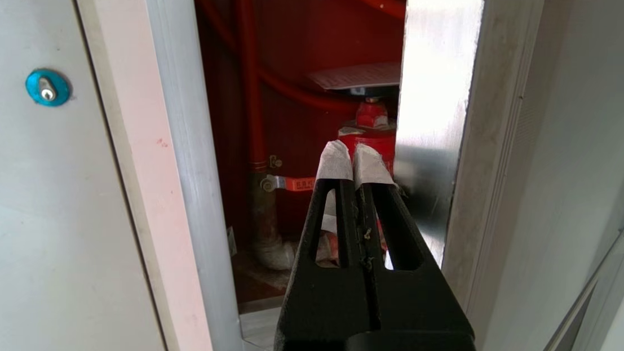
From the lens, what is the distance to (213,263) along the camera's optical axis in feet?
1.369

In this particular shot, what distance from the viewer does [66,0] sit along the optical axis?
0.468 m

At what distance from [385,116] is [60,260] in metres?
0.566

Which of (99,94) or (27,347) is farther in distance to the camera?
(27,347)

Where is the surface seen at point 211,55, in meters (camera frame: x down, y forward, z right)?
(-0.156, 0.472, -0.130)

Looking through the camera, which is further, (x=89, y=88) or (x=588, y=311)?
(x=588, y=311)

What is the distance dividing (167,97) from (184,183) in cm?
8.8

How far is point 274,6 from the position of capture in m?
0.479

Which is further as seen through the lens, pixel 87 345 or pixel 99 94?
pixel 87 345

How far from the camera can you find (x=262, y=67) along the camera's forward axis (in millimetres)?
493

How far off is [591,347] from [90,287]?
93.7 cm

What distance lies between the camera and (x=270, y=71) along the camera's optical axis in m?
0.503

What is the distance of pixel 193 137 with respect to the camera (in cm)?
35.2

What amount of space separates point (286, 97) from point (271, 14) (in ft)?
0.367

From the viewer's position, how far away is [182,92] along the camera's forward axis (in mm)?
333

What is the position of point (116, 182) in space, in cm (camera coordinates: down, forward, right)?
(1.1, 57.7, -30.8)

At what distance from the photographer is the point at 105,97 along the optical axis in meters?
0.522
